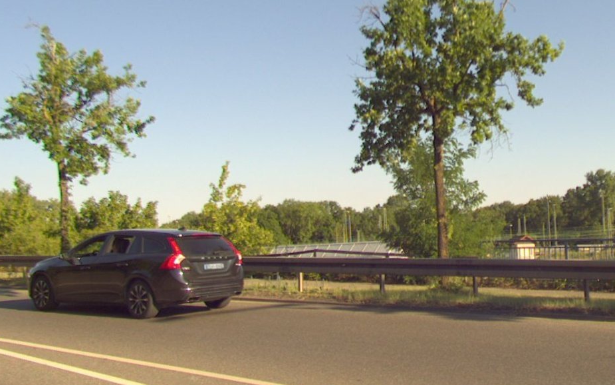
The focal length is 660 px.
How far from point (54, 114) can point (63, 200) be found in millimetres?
2399

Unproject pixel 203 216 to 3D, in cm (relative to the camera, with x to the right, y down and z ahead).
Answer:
(-331, 79, 2251)

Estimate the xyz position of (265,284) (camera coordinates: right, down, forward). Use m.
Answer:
(-0.62, 1.40, 10.57)

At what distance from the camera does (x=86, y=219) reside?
31.4 m

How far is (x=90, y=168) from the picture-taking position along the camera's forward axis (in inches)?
886

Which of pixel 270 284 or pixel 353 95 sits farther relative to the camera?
pixel 353 95

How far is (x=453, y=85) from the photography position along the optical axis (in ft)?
40.8

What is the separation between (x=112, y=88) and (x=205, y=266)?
36.1ft

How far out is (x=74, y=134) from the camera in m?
20.3

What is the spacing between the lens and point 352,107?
49.7 ft

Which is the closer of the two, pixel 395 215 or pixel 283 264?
pixel 283 264

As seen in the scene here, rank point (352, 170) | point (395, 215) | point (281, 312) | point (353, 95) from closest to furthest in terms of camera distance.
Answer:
1. point (281, 312)
2. point (353, 95)
3. point (352, 170)
4. point (395, 215)

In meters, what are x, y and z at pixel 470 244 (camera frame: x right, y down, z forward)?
(4.01, 1.22, 15.87)

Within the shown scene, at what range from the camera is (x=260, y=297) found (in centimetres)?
1049

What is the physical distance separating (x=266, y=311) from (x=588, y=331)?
17.9ft

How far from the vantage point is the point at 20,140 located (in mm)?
20963

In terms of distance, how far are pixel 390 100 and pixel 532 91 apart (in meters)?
3.12

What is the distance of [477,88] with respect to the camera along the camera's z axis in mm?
11766

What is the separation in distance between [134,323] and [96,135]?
11.0 m

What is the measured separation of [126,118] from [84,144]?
1398 mm

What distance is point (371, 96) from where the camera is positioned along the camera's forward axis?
13.1 m

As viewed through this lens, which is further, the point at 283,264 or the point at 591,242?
the point at 591,242

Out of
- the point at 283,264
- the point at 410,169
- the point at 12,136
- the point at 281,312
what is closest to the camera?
the point at 283,264
